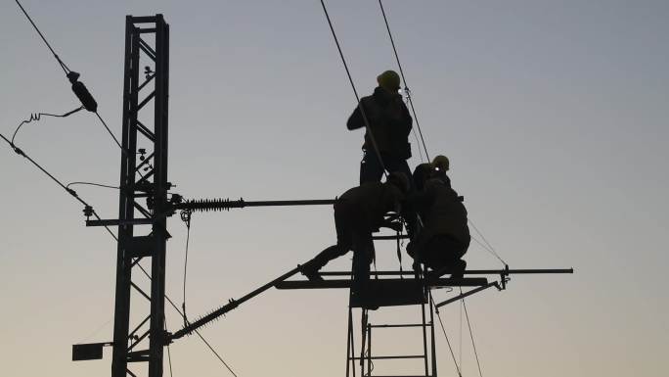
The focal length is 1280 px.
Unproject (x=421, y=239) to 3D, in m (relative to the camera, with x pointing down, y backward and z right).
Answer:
(0.64, -15.95, 1.08)

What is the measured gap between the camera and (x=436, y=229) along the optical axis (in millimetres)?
15688

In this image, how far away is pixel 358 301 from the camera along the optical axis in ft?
50.6

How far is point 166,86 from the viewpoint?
17.3m

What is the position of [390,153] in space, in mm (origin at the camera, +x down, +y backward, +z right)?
(-443, -16047, 707)

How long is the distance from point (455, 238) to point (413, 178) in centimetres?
132

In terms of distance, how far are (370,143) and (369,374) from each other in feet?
9.40

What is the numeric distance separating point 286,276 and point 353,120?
214cm

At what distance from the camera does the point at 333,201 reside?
16469 millimetres

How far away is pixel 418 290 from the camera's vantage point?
1559 cm

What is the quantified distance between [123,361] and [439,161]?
5.45m

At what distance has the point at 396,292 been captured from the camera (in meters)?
15.5

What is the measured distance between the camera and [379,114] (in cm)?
1597

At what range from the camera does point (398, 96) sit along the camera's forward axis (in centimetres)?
1633

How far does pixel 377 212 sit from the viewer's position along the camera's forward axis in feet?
49.1

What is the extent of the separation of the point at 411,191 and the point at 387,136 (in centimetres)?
75

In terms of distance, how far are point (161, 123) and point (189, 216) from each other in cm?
131

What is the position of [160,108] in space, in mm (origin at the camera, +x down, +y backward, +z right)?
(-1070, -17016, -2315)
